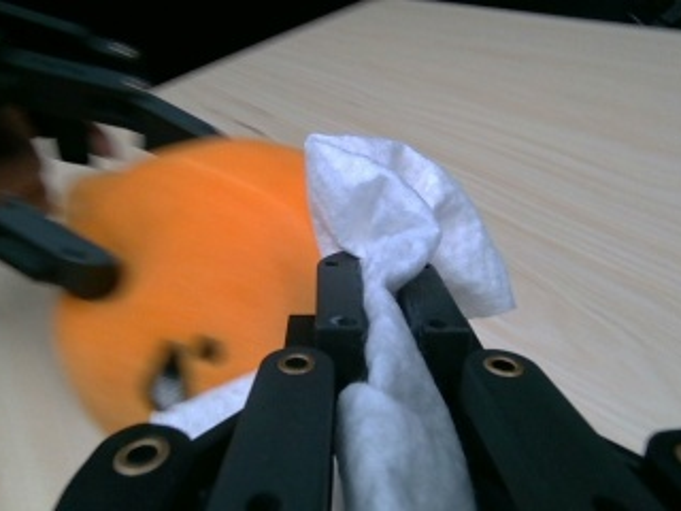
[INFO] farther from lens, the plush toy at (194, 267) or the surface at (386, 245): The plush toy at (194, 267).
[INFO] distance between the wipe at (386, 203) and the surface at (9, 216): 10.7 cm.
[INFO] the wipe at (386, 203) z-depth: 10.5 cm.
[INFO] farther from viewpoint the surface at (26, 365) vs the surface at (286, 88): The surface at (286, 88).
